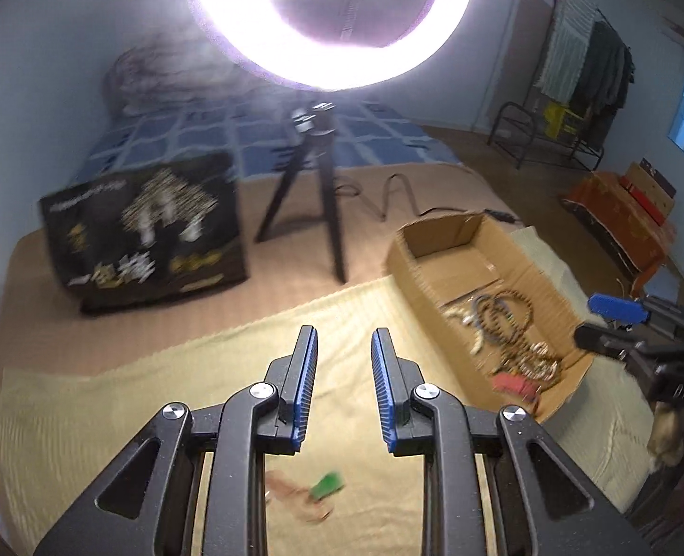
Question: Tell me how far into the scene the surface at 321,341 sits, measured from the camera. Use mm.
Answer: roughly 292 mm

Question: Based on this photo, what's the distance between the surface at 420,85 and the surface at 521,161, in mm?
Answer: roughly 809 mm

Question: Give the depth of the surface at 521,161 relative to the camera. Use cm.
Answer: roughly 148.8 cm

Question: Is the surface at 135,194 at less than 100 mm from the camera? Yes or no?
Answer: no

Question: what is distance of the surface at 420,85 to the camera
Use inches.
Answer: roughly 57.7 in

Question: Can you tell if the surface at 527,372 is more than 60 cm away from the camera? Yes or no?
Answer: no

